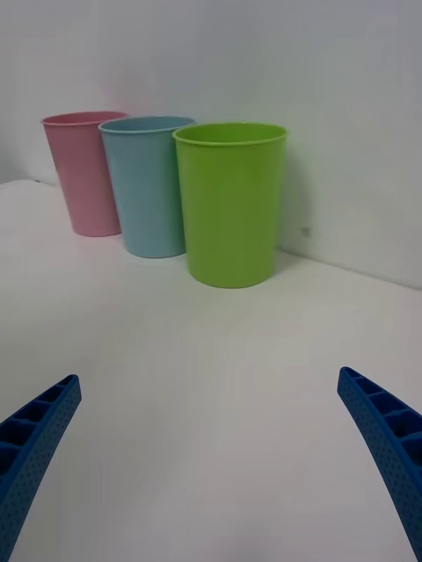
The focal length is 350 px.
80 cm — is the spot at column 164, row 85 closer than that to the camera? yes
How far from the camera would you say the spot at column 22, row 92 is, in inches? 35.2 in
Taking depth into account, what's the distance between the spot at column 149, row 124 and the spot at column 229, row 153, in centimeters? 28.2 cm
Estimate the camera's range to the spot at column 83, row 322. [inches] 19.2 in
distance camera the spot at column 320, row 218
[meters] 0.576 m
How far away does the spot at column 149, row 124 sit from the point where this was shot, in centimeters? 64.2 cm
